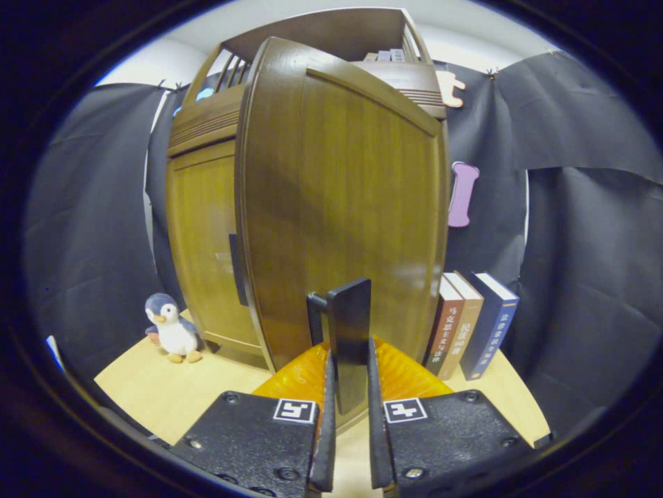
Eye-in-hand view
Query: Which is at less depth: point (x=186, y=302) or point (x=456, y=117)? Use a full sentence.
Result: Comparing point (x=186, y=302) and point (x=456, y=117), the smaller distance from the camera belongs to point (x=186, y=302).
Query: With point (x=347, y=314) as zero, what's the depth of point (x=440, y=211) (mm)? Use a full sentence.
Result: Seen from the camera, point (x=440, y=211) lies further off than point (x=347, y=314) by about 163 millimetres.
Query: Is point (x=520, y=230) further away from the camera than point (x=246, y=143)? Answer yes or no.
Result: Yes
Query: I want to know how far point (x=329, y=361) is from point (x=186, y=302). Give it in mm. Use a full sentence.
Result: The actual distance between point (x=329, y=361) and point (x=186, y=302) is close to 526 millimetres.
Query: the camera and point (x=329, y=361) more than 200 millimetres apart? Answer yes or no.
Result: No
